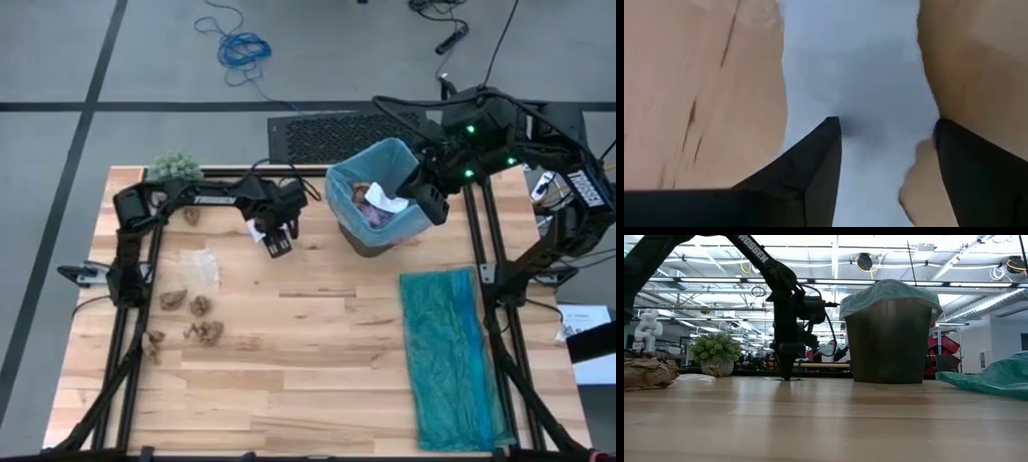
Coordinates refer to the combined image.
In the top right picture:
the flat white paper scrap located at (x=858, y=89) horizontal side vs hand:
left
